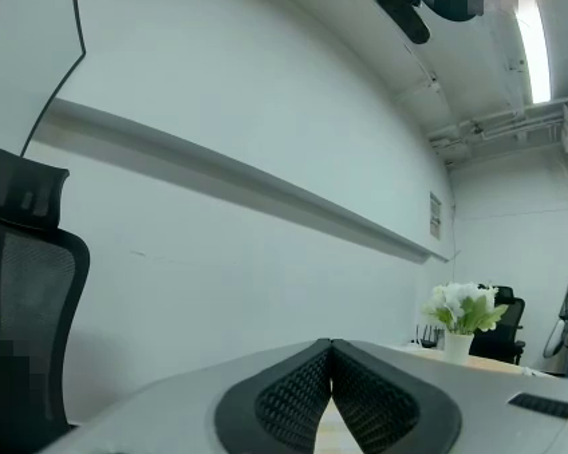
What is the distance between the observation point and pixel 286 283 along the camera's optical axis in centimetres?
113.4

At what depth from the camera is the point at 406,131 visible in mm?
1850

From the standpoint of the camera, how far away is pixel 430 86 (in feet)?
4.629

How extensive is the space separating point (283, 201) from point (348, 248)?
1.993 feet

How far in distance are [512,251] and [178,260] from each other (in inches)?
129.15

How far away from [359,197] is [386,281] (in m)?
0.857

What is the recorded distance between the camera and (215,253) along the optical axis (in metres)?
0.976

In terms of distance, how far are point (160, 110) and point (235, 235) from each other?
66.4 centimetres

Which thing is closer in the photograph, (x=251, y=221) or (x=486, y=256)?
(x=251, y=221)

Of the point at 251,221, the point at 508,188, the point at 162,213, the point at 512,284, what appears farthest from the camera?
the point at 508,188

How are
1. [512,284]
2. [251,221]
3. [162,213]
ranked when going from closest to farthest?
[162,213] → [251,221] → [512,284]

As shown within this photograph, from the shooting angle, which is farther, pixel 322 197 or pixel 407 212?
pixel 407 212

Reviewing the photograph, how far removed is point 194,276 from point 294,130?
3.019 feet

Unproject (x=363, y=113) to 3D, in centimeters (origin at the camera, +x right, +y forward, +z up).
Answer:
(61.9, 147.1, 96.0)

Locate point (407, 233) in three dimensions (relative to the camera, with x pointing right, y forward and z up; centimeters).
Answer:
(111.4, 160.4, -5.0)

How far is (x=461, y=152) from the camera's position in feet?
7.024

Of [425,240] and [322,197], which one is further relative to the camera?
[425,240]

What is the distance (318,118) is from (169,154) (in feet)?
2.881

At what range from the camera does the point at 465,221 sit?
212.8 cm

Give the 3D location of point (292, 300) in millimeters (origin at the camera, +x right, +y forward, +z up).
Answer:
(42, 1140, -431)

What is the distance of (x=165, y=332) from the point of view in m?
0.810

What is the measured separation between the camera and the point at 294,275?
1.167 meters

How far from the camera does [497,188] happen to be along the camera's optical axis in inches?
70.87
